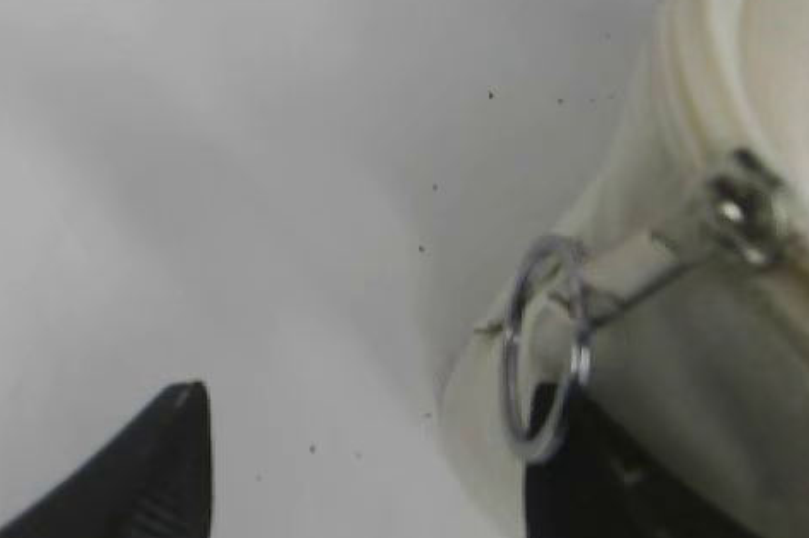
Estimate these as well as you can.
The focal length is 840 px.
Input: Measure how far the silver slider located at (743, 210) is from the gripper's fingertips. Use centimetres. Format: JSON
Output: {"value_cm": 6.2}
